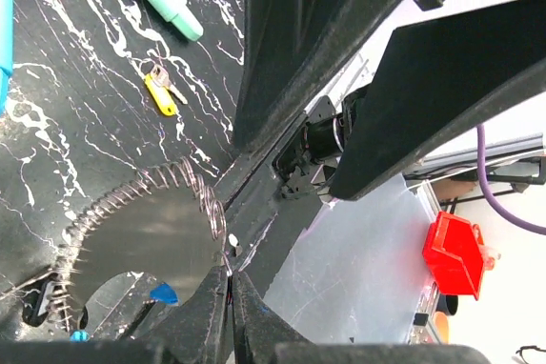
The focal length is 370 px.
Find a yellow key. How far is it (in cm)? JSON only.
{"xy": [166, 104], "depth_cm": 41.1}
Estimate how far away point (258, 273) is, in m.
0.49
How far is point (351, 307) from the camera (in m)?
0.63
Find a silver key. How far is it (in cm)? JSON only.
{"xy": [159, 73], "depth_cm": 41.0}
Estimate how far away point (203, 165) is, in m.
0.44
